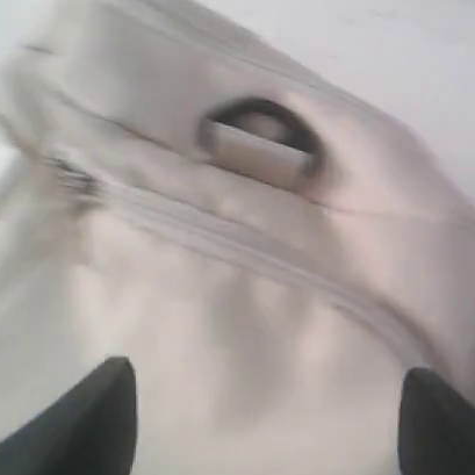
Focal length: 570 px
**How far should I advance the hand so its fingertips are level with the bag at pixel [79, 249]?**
0.183 metres more.

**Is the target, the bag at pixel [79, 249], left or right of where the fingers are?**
Left, no doubt.

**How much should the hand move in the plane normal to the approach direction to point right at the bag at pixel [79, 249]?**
The gripper should go 0.098 metres left and 0.031 metres down.

